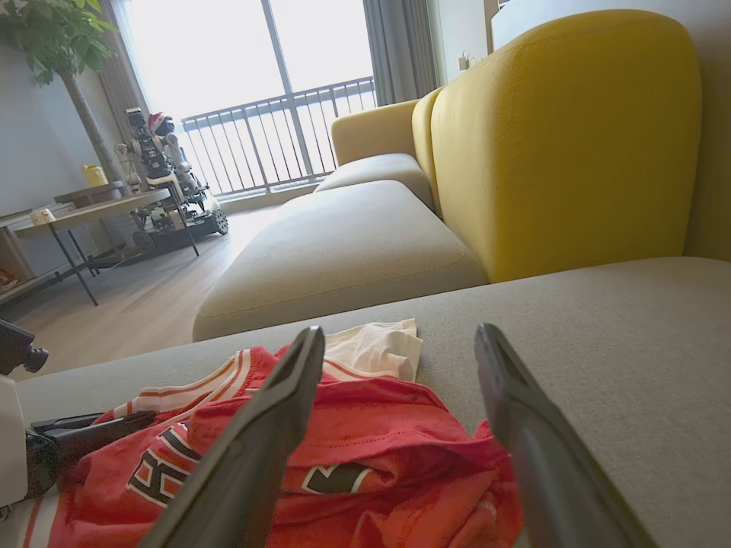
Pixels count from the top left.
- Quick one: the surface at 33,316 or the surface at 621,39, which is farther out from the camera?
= surface at 33,316
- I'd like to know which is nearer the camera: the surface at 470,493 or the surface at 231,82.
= surface at 470,493
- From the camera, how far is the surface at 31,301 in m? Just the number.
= 2.22
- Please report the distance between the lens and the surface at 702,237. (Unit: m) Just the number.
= 0.49
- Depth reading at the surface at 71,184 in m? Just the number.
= 2.56
